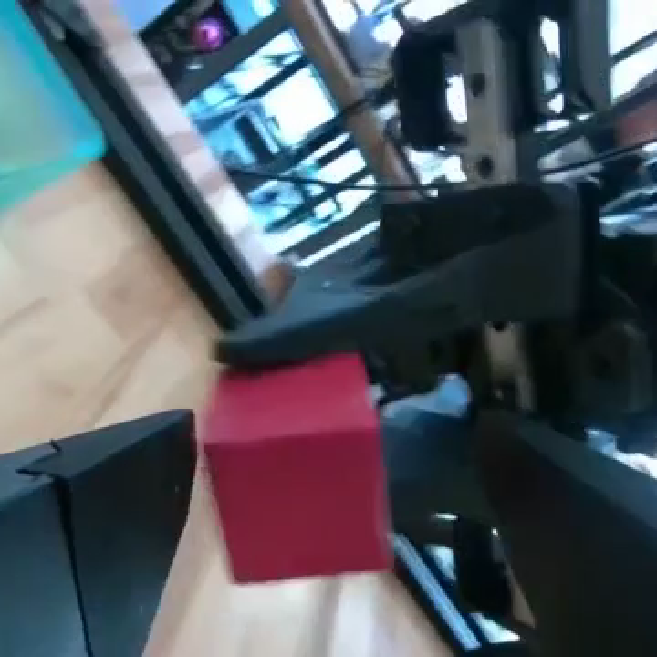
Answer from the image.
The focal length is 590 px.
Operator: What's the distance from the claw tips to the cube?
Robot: 0.017 m.
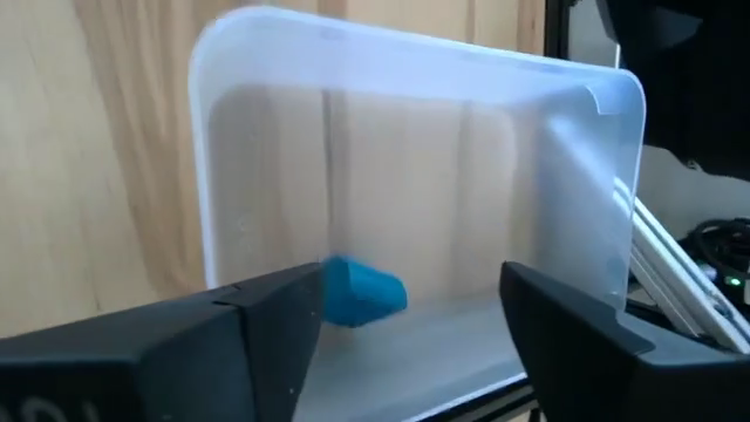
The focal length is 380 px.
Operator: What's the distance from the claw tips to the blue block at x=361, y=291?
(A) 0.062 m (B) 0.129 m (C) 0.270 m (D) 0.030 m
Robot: A
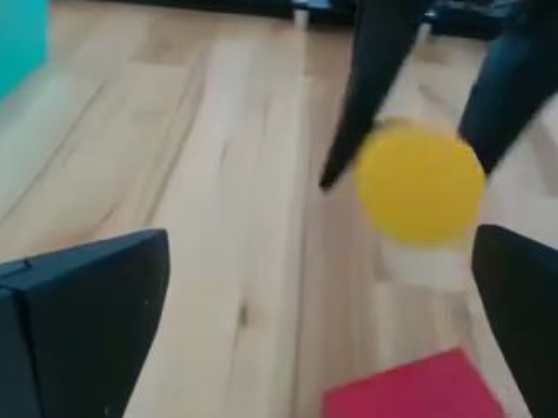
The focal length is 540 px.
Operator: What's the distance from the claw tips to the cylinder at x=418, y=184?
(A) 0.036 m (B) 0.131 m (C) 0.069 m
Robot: A
